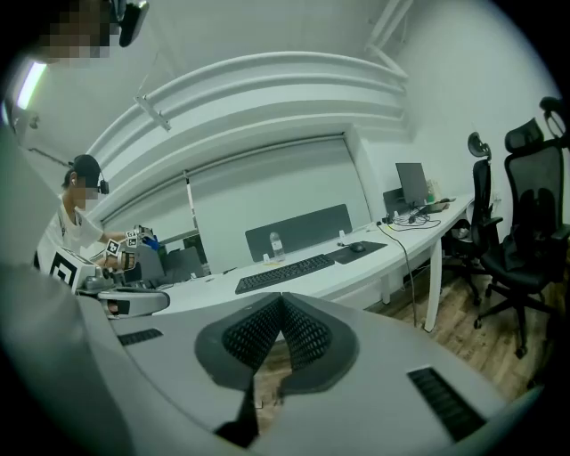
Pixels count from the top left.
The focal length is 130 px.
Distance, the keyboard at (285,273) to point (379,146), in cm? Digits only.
152.7
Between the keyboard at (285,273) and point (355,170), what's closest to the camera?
keyboard at (285,273)
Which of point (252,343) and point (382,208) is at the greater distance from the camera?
point (382,208)
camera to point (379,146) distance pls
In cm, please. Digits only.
111.5
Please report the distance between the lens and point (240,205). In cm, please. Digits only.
118.6
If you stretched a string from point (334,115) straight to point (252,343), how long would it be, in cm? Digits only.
163.3
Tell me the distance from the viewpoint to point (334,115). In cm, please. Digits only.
108.0
